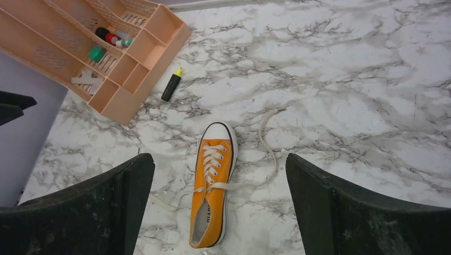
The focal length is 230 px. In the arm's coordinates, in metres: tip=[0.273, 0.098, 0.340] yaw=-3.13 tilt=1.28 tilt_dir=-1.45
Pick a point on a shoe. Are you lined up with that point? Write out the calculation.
Shoe: at (218, 146)
Where the gripper would land if lowered vertically: (282, 200)
Offset right in the picture ~ -0.110 m
Offset up in the picture ~ 0.102 m
Picture right, in the arm's axes = (cos(yaw), sin(yaw)) = (cos(-3.13), sin(-3.13)) = (-1.000, -0.012)
Picture up, in the arm's axes = (-sin(yaw), cos(yaw)) = (0.012, -1.000)
Move = offset right * picture right + offset up * picture up = -0.110 * (-1.000, -0.012) + 0.102 * (0.012, -1.000) = (0.111, -0.101) m
New position = tip + move = (0.273, 0.098) + (0.111, -0.101) = (0.384, -0.003) m
Distance to move = sqrt(0.111**2 + (-0.101)**2) = 0.150 m
Lined up (within 0.02 m)? 0.150 >= 0.02, so no
